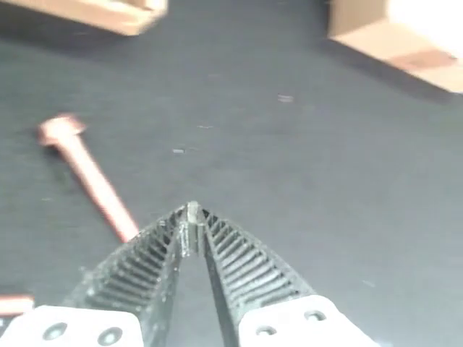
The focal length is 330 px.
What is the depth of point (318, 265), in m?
0.26
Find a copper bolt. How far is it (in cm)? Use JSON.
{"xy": [89, 181], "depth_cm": 17.7}
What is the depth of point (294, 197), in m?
0.24
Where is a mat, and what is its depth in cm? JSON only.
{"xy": [311, 181], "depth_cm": 24.8}
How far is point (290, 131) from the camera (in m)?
0.24
